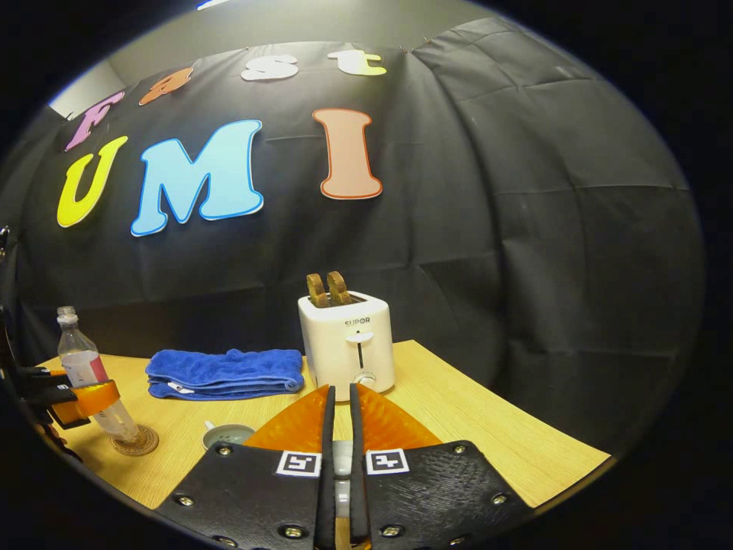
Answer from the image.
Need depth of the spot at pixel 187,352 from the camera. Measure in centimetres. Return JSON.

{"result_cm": 41.0}

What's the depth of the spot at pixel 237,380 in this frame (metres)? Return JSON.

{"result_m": 0.327}

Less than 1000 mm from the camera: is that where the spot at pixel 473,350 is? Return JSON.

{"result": true}

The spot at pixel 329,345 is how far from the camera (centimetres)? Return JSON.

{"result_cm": 30.7}

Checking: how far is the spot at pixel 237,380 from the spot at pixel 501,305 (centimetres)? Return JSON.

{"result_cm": 55.4}

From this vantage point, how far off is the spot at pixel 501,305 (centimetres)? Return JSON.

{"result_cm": 48.7}

